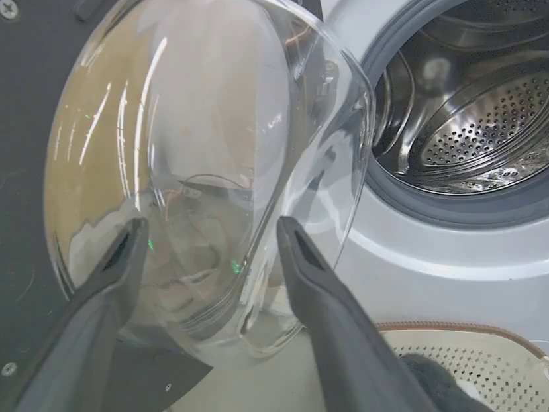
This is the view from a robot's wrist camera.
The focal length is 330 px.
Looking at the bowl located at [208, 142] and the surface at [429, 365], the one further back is the surface at [429, 365].
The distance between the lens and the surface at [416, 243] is 0.553 meters.
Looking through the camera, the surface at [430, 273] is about 0.556 meters away.
